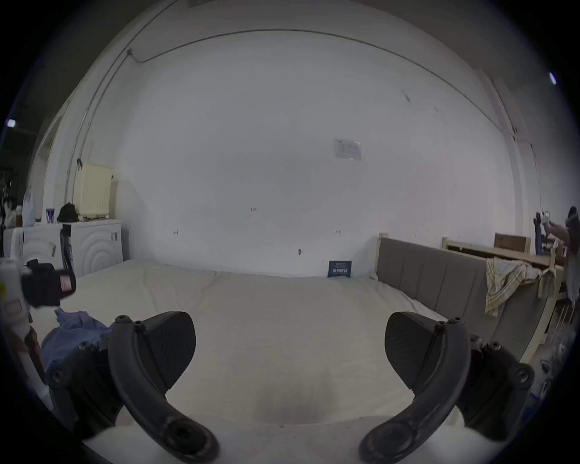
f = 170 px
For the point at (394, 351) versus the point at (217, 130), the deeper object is the point at (217, 130).
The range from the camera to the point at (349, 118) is 115.7 cm.
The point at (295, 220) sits 119.9 cm from the camera.
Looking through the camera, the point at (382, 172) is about 119.8 cm away.
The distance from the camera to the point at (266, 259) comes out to 120.6 cm.
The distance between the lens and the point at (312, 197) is 119.4 cm.
